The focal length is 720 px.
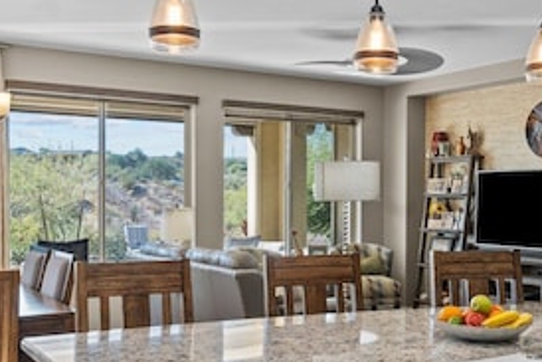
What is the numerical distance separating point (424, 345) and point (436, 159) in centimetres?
595

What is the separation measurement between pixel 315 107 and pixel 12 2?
373 centimetres

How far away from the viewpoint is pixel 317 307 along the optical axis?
2769 millimetres

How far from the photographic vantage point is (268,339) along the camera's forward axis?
2138mm

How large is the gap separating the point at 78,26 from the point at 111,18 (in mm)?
426

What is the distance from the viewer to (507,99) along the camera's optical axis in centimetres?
720

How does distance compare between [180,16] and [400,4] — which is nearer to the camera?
[180,16]

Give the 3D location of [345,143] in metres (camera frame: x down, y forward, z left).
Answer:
(-0.43, 8.34, -0.87)

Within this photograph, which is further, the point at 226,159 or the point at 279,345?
the point at 226,159

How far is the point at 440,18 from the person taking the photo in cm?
518

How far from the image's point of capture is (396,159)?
8.26 m

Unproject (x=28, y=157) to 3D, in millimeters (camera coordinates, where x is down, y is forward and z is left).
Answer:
(-206, 6501, 2140)

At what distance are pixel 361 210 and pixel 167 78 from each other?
8.89 feet

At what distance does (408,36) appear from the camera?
5.81m

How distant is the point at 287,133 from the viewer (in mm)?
7941

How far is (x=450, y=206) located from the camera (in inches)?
302

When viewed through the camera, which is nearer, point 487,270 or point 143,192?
point 487,270

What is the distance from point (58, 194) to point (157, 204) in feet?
3.10

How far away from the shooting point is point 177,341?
2116 millimetres

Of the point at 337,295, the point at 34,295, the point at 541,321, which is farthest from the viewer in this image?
the point at 34,295

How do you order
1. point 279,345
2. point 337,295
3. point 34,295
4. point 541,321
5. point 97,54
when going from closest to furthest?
point 279,345 → point 541,321 → point 337,295 → point 34,295 → point 97,54

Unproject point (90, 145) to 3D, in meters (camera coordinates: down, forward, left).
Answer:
(-0.33, 6.77, 1.67)

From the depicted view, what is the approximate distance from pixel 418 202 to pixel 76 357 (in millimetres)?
6530
